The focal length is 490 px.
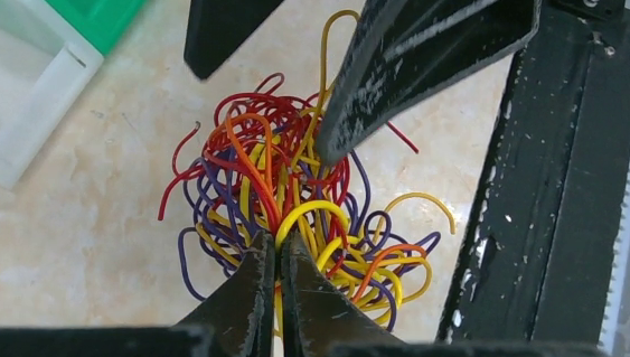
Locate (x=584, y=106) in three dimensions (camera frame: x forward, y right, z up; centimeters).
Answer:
(44.8, 24.0, 6.4)

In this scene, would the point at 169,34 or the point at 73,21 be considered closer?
the point at 73,21

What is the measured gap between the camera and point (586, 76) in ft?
1.502

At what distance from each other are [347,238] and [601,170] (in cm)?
35.6

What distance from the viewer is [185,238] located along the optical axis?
36.0cm

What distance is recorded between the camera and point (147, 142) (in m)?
0.375

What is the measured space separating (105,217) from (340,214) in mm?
257

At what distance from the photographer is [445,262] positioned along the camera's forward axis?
0.392 meters

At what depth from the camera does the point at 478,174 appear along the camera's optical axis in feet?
1.373

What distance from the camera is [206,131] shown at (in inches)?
15.19

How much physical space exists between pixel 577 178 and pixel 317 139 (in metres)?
0.358

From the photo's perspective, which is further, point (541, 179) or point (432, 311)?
point (541, 179)

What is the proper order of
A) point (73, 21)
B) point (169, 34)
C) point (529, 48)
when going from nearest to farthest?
1. point (73, 21)
2. point (169, 34)
3. point (529, 48)

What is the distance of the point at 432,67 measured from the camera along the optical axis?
156 mm

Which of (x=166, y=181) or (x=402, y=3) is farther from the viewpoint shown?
(x=166, y=181)

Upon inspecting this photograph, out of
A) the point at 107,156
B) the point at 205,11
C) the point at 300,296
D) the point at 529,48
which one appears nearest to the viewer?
the point at 300,296

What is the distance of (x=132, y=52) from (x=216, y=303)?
1.168ft

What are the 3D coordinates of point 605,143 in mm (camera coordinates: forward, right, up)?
(441, 254, 30)

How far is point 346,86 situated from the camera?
0.136m

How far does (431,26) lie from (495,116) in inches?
12.59

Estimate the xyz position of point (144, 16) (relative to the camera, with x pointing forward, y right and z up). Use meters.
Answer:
(0.404, -0.146, 0.139)

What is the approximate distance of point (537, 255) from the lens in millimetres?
404

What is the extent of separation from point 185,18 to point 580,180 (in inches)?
14.38
